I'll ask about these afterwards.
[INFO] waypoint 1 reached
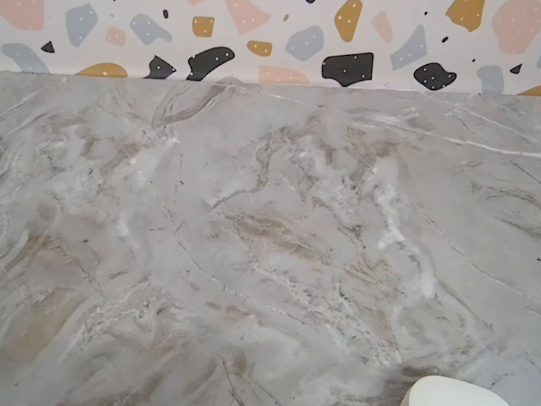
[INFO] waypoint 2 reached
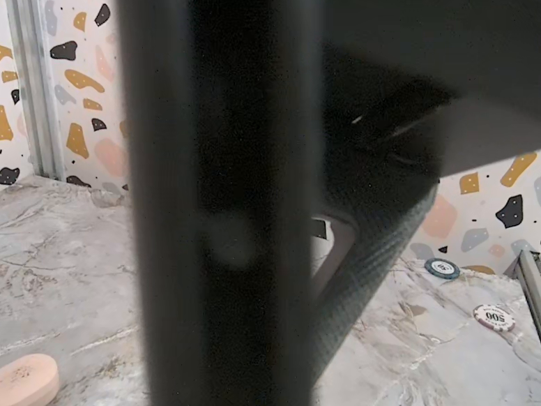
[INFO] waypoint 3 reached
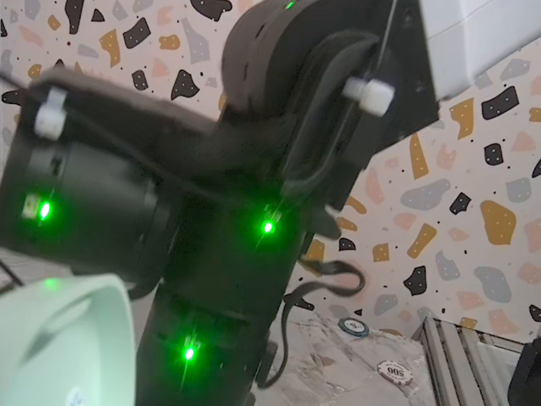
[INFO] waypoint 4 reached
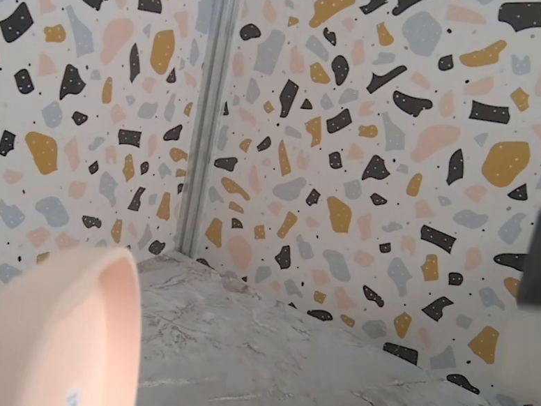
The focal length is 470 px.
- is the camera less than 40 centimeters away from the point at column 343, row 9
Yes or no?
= No
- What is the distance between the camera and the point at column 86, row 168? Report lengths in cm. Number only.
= 66.6
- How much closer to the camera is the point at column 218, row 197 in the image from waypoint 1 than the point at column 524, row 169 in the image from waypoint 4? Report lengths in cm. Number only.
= 33.5
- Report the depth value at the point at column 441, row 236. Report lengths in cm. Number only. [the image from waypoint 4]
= 75.0
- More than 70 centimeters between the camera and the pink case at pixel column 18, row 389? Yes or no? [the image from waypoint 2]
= No
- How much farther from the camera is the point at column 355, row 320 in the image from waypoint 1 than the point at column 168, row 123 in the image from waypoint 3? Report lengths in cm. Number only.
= 13.2
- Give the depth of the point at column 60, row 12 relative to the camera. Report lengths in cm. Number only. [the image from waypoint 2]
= 68.5
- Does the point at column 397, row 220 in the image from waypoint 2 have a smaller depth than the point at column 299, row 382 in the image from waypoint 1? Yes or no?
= Yes
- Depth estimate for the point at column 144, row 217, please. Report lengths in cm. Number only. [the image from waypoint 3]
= 16.7
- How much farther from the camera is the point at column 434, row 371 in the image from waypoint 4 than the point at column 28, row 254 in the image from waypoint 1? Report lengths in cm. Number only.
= 47.3
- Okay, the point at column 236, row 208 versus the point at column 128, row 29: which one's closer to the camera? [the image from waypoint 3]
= point at column 236, row 208
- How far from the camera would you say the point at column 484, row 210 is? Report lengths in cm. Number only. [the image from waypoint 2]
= 65.5
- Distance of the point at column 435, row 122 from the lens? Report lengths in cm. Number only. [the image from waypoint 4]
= 74.0
